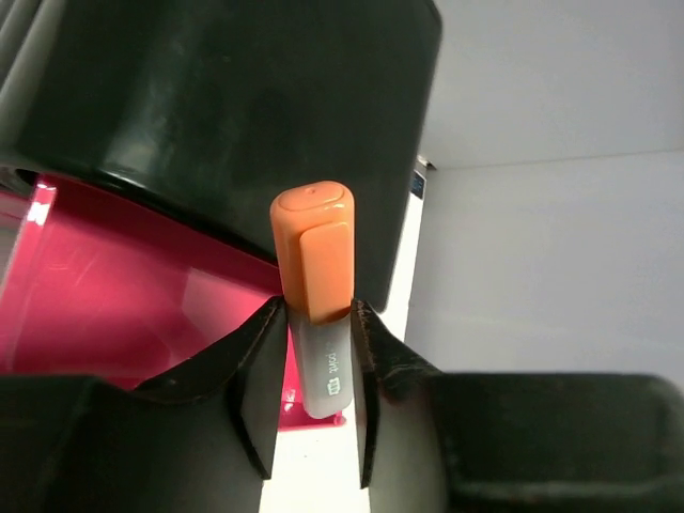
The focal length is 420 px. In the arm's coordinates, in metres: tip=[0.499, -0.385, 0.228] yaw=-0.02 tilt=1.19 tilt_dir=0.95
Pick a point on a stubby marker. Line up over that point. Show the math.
Stubby marker: pixel (313, 257)
Going straight down, the gripper lands at: (318, 307)
Gap right in the picture ≈ -0.022 m
Gap up in the picture ≈ 0.019 m
Picture right, in the arm's axes = (cos(yaw), sin(yaw)) = (cos(-0.02), sin(-0.02)) = (1.000, -0.020)
Picture up, in the arm's axes = (-sin(yaw), cos(yaw)) = (0.020, 1.000)
Move = gap right × picture right + gap up × picture up = -0.022 × (1.000, -0.020) + 0.019 × (0.020, 1.000) = (-0.022, 0.019) m
Target = tip + move = (0.499, -0.385) + (-0.022, 0.019) = (0.477, -0.366) m
Distance to move = √((-0.022)² + 0.019²) = 0.029 m
Lined up to begin with (within 0.02 m)? 0.029 ≥ 0.02, so no
